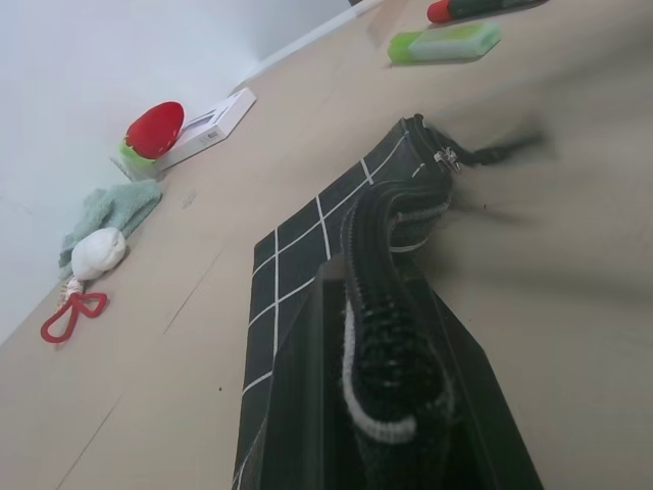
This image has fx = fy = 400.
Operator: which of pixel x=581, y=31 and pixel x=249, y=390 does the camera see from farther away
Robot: Pixel x=581, y=31.
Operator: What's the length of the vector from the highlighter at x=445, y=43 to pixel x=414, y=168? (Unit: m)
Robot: Around 0.177 metres.
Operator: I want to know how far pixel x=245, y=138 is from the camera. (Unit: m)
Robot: Around 0.496 metres.
